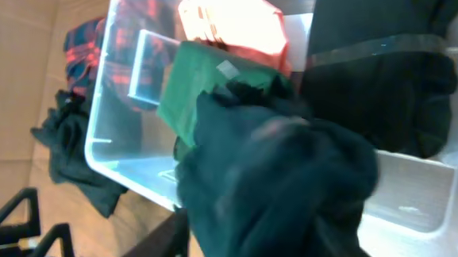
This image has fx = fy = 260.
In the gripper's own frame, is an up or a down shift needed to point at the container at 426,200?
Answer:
down
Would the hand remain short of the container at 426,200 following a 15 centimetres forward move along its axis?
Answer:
no
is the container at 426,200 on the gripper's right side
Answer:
yes
